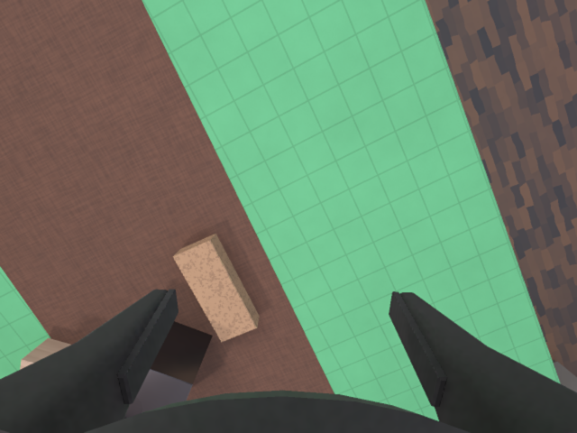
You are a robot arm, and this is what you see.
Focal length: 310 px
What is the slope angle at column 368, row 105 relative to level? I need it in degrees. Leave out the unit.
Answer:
0
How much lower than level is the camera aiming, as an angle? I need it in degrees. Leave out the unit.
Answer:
76
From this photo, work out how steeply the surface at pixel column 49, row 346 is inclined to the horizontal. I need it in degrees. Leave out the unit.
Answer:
90
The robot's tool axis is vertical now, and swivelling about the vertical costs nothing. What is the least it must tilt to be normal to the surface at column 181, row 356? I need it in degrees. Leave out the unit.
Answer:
90
